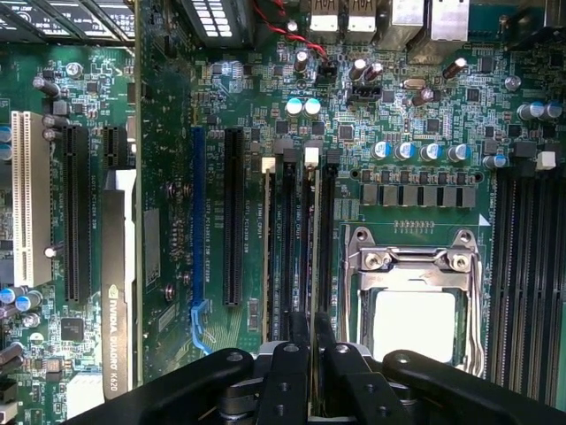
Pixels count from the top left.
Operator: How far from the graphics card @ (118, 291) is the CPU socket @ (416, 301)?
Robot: Best guess: 14.2 centimeters.
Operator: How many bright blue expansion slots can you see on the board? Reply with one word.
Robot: One
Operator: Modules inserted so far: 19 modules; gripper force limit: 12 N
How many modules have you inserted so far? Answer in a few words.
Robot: 19 modules
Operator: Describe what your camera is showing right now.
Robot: A black gripper reaches over a green computer motherboard with a CPU socket, memory slots, expansion slots and an NVIDIA Quadro K620 card at the left.
